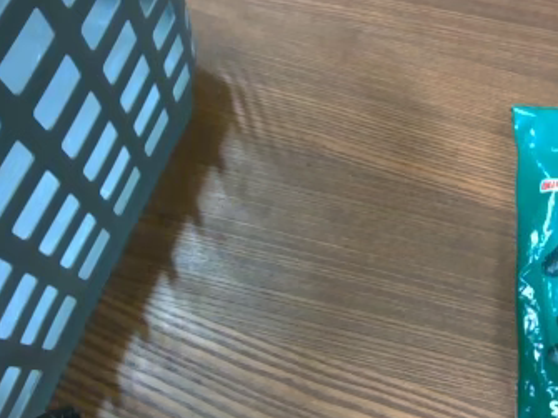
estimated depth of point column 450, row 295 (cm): 30.4
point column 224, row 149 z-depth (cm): 36.0
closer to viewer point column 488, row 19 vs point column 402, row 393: point column 402, row 393
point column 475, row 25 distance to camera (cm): 37.8
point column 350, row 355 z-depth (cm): 29.8
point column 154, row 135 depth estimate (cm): 30.8
